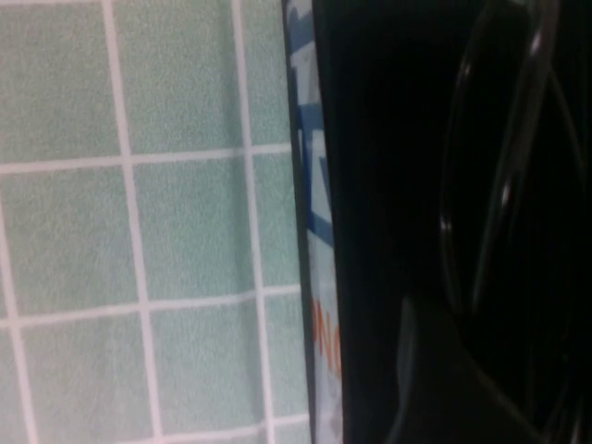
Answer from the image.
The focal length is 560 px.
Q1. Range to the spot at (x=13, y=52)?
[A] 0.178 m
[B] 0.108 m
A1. A

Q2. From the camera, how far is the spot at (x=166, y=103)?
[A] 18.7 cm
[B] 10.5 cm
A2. A

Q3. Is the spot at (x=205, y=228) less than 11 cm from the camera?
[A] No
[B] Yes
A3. A

